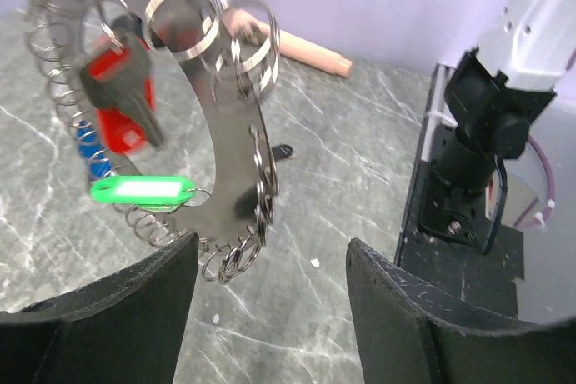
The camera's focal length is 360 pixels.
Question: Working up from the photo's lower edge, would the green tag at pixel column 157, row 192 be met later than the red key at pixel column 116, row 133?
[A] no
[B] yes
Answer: [A]

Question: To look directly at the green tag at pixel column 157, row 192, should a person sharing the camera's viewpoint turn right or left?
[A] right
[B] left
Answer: [B]

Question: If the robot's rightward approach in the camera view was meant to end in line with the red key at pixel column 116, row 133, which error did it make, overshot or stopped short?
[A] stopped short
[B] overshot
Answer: [B]

